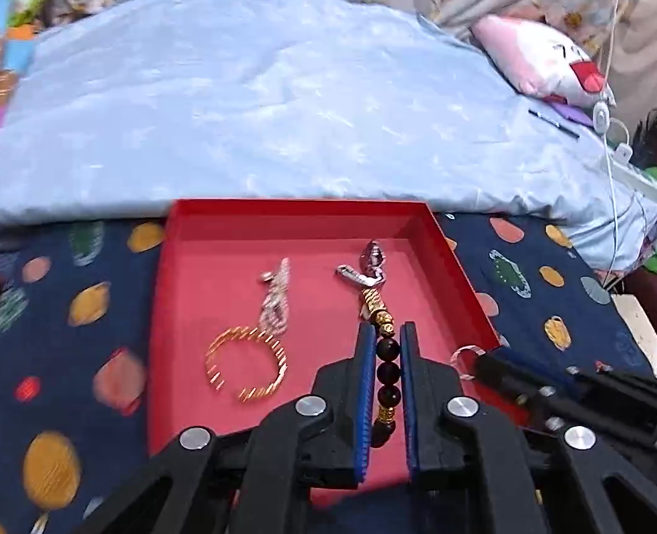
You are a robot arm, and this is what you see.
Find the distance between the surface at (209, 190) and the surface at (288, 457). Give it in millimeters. approx. 313 mm
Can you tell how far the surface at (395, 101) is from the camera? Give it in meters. approx. 0.568 m
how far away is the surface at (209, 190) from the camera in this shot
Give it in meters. approx. 0.343 m
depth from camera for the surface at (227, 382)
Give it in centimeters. approx. 26.1 cm
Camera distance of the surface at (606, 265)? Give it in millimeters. approx. 511 mm
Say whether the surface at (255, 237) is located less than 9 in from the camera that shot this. no
